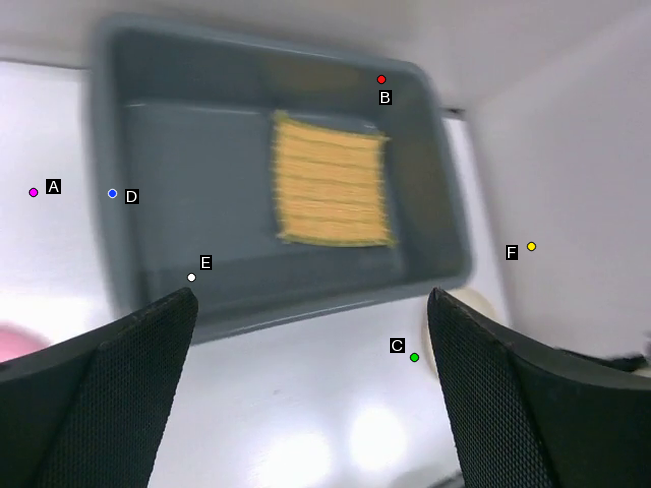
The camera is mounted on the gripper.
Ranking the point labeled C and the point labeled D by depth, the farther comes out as the point labeled C.
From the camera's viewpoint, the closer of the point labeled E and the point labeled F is the point labeled E.
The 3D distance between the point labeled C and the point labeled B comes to 48.1 centimeters.
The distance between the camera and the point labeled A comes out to 48.0 centimeters.
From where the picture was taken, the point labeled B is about 64.5 centimeters away.
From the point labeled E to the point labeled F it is 67.6 centimeters.
